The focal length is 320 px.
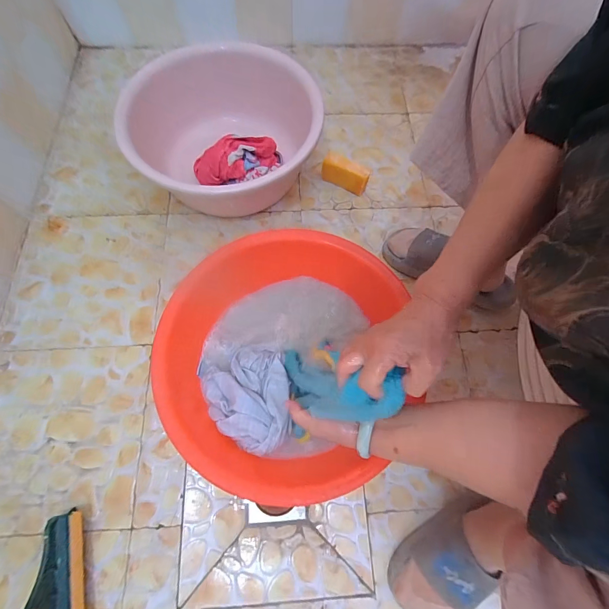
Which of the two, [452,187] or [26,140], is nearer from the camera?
[452,187]

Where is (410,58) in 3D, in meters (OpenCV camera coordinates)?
(0.299, -0.694, 0.910)

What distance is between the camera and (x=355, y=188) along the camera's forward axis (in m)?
0.73

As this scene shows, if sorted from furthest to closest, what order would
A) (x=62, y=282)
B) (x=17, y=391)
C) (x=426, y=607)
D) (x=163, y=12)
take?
(x=163, y=12)
(x=62, y=282)
(x=17, y=391)
(x=426, y=607)

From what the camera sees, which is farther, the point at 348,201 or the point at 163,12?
the point at 163,12

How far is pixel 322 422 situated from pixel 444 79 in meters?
0.96

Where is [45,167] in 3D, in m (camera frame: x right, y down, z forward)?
(-0.576, -0.306, 0.717)

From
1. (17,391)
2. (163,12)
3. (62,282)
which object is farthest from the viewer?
(163,12)

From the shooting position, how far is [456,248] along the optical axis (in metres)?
0.33

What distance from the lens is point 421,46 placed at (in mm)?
924

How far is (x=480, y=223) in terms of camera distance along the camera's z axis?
308 mm

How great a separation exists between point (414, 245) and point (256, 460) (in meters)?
0.49

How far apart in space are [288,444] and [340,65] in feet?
3.19

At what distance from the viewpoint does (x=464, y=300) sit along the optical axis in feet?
1.02

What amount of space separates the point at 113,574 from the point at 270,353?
0.41 metres

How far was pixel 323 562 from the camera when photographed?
511 millimetres

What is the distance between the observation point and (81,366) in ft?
1.93

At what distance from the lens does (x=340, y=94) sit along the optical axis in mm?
839

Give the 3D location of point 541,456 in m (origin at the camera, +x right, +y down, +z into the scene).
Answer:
(0.192, 0.123, 0.261)

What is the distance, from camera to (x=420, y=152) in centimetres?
46.4

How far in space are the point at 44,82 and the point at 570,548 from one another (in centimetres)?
115.0

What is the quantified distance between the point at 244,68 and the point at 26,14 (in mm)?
487
